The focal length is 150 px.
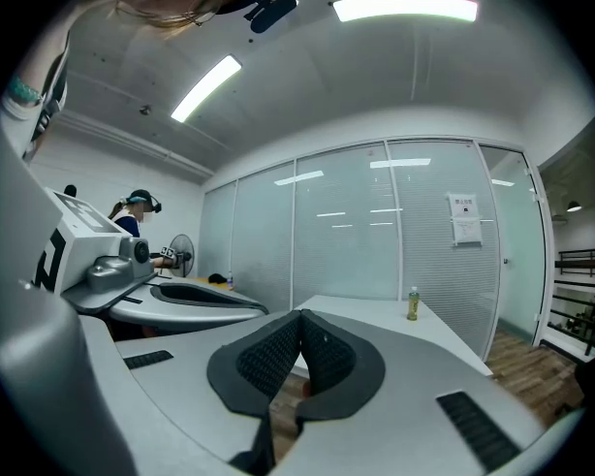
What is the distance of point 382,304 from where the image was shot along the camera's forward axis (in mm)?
1049

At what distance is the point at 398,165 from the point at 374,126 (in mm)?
598

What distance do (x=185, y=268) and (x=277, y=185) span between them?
216.3 cm

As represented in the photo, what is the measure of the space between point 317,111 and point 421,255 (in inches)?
88.93

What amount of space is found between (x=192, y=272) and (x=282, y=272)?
6.644 feet

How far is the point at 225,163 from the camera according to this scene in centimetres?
251.6

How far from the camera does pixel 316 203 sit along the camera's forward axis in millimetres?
1574

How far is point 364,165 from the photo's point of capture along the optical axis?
138.2cm

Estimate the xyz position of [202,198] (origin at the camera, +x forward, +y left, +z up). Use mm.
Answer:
(2721, 2015, 843)

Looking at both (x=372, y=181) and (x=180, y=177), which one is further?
(x=180, y=177)

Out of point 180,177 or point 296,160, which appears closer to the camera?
point 296,160

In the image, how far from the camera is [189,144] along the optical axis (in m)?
2.43

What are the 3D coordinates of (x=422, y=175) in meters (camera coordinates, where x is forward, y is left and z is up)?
(1.104, -1.221, 0.607)

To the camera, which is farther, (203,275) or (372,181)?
(203,275)

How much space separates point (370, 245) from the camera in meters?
1.28

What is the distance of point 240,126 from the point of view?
2377 millimetres

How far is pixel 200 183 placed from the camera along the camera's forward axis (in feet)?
9.03

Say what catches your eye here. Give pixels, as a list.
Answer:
- glass wall [371, 226]
